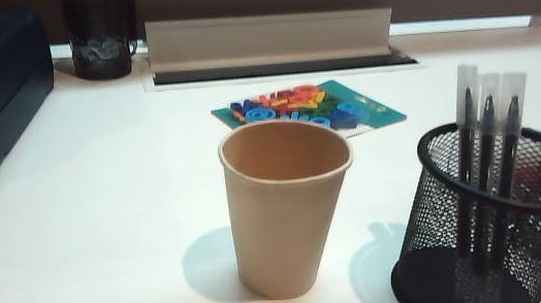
Verify: width of the paper cup > 4cm? (Y/N)
Y
real length of the paper cup?
Roughly 10.8cm.
checking depth order, the paper cup or the pen container nearer the camera?
It's the pen container.
